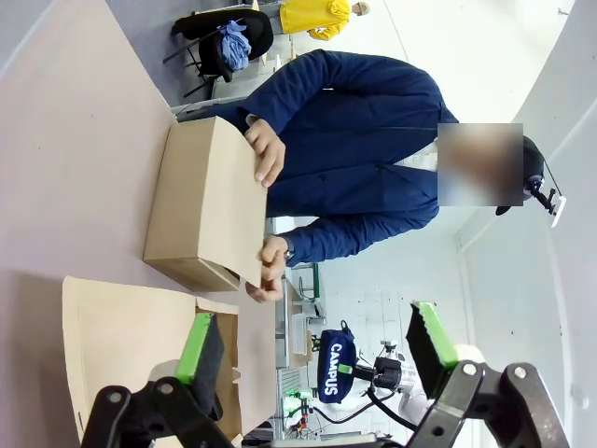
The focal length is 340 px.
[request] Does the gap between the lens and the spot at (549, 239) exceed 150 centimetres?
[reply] yes
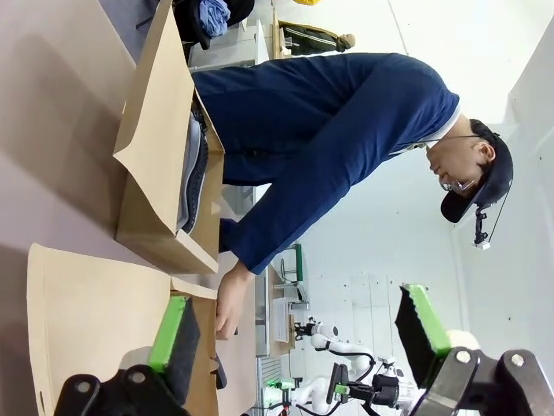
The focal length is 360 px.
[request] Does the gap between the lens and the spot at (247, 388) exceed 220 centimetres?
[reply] no
